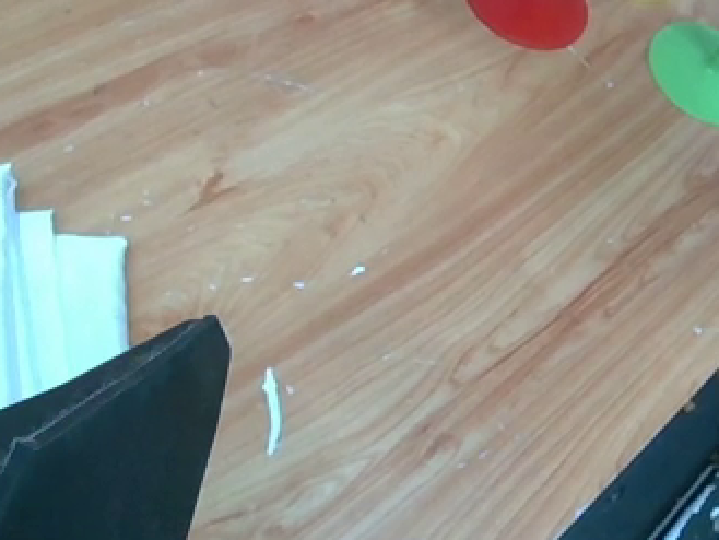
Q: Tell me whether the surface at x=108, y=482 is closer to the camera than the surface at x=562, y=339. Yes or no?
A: yes
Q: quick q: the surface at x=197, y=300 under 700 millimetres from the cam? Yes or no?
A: yes
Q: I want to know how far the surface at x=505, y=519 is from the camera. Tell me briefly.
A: About 333 millimetres from the camera.
